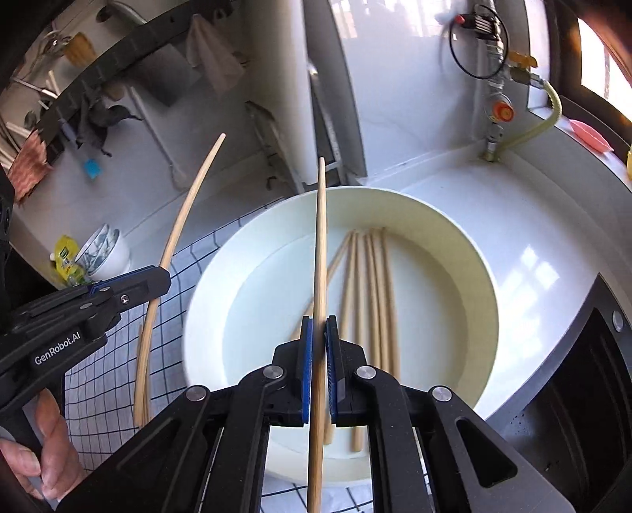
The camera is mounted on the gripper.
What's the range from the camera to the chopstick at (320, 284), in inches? That's 5.3 inches.
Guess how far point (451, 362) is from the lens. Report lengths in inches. Estimated at 7.4 inches.
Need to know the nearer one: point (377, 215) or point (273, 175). Point (377, 215) is in front.
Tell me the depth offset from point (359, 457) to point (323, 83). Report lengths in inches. Around 3.8 inches, I think.
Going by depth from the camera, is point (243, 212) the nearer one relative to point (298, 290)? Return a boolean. False
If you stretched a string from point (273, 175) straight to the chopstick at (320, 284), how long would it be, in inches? About 16.3 inches apart.
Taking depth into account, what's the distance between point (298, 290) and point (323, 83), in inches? Looks like 10.8 inches.
